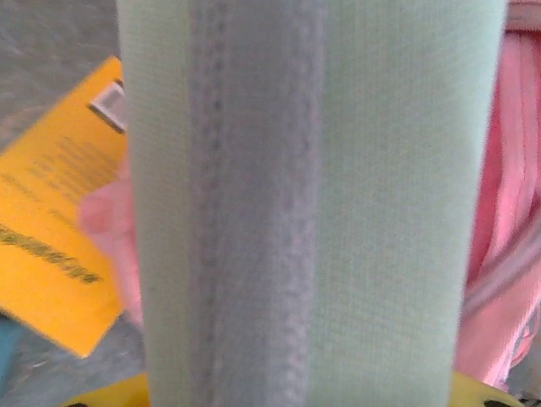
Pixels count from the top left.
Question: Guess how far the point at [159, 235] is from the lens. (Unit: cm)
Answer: The camera is separated from the point at [159, 235] by 5.6 cm.

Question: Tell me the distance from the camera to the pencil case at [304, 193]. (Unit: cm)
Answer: Looking through the camera, the pencil case at [304, 193] is about 5.0 cm away.

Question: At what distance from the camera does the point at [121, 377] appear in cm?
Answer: From where the picture was taken, the point at [121, 377] is about 31.8 cm away.

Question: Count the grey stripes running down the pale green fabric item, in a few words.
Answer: One grey stripe

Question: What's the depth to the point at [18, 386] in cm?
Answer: The camera sees the point at [18, 386] at a depth of 28.3 cm.

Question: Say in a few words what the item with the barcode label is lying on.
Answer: A grey surface

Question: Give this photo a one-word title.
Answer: Fabric

